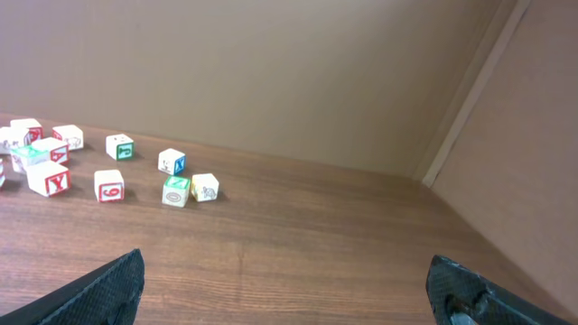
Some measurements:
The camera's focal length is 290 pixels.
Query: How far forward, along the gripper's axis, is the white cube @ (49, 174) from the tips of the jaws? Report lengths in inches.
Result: 9.6
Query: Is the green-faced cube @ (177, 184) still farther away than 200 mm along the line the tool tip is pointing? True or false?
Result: true
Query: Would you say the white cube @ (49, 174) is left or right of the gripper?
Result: left
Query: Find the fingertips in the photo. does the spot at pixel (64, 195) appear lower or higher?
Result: higher
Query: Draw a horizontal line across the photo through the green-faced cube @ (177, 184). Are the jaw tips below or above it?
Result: below
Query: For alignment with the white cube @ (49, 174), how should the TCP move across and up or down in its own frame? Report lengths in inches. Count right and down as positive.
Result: (-11.5, 3.6)
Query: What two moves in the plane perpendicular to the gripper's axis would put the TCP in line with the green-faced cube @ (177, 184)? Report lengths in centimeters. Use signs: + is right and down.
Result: (-15.2, 12.6)
